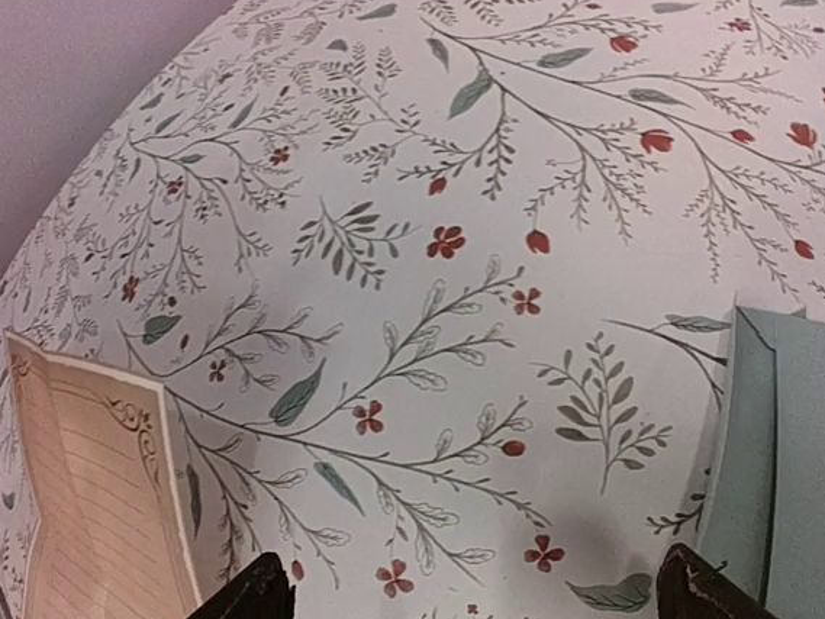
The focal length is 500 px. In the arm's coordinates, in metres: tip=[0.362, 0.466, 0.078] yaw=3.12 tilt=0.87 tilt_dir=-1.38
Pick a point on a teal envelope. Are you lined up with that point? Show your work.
Teal envelope: pixel (817, 503)
Where the gripper would land if it went straight down: (522, 556)
Gap right in the picture ≈ 0.106 m
Gap up in the picture ≈ 0.005 m
Picture right, in the arm's axes = (cos(yaw), sin(yaw)) = (cos(3.12), sin(3.12)) = (-1.000, 0.022)
Picture up, in the arm's axes = (-sin(yaw), cos(yaw)) = (-0.022, -1.000)
Move = gap right × picture right + gap up × picture up = 0.106 × (-1.000, 0.022) + 0.005 × (-0.022, -1.000) = (-0.106, -0.003) m
New position = tip + move = (0.362, 0.466) + (-0.106, -0.003) = (0.256, 0.463) m
Length of the move = √((-0.106)² + (-0.003)²) = 0.106 m
Lined up (within 0.02 m)? 0.106 ≥ 0.02, so no
